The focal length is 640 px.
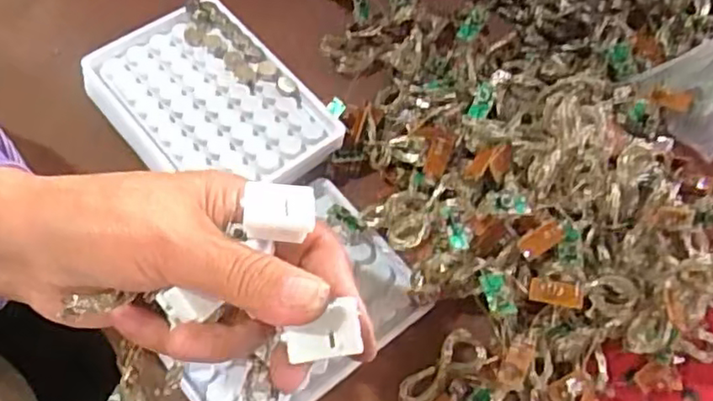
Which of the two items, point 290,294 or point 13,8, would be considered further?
point 13,8

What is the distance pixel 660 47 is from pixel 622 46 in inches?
1.34

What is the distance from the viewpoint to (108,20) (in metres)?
0.402

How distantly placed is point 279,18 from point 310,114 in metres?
0.109

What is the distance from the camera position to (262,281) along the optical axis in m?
0.222

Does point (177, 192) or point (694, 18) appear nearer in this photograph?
point (177, 192)

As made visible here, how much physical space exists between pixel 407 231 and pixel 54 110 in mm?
232

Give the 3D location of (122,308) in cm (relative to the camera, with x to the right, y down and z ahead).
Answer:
(-9.1, 4.2, 23.8)

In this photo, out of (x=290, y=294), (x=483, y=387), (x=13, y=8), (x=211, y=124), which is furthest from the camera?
(x=13, y=8)

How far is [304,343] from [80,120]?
24.1 centimetres

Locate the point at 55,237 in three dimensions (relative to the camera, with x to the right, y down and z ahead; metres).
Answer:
(-0.112, 0.014, 0.225)

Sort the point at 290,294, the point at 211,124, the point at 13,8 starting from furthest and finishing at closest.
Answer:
1. the point at 13,8
2. the point at 211,124
3. the point at 290,294

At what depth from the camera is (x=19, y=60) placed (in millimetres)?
384

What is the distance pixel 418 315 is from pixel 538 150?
0.102 metres

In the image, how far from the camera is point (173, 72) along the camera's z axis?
14.43 inches

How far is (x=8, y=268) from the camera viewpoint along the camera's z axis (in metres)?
0.235

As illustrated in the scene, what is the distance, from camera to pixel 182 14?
0.382 metres

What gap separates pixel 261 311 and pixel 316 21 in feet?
0.877

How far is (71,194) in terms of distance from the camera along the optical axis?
229mm

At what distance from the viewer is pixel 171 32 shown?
378 millimetres

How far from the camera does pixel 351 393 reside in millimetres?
313

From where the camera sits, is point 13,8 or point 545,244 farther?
point 13,8

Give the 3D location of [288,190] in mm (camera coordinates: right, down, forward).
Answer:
(-27, -4, 244)
